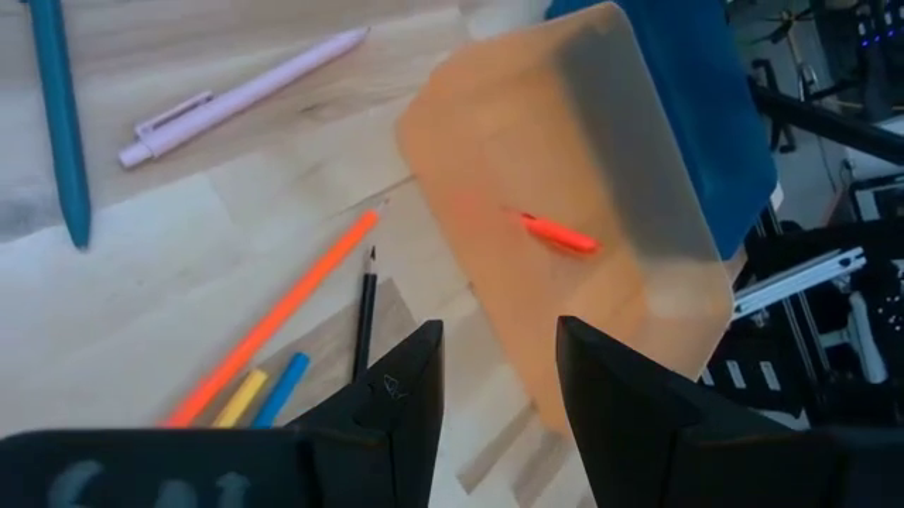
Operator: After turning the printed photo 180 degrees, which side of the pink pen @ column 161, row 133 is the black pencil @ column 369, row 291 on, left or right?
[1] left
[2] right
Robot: [1]
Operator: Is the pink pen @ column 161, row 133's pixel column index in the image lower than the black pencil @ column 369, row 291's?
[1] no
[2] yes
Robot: [2]
